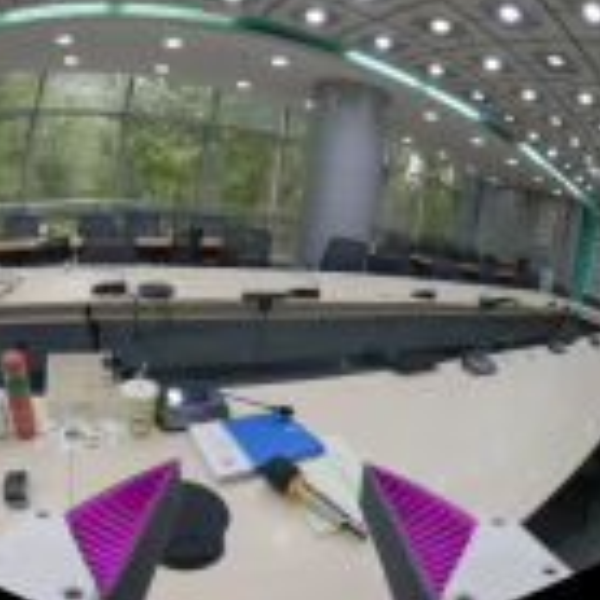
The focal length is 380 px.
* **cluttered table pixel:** (481,429)
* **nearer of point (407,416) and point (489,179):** Point (407,416)
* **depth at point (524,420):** 4.0 ft
